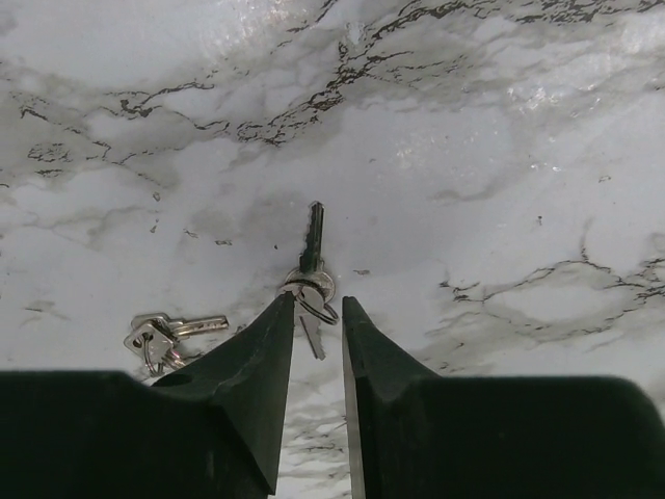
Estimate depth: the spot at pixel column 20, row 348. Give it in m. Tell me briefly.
Its depth is about 0.186 m.
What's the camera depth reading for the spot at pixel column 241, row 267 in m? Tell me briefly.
That's 0.159 m.
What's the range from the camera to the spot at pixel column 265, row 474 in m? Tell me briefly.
Around 0.095 m.
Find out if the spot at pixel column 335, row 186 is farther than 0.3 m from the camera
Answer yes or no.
no
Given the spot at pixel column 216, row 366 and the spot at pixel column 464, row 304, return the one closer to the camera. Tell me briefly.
Should be the spot at pixel column 216, row 366.
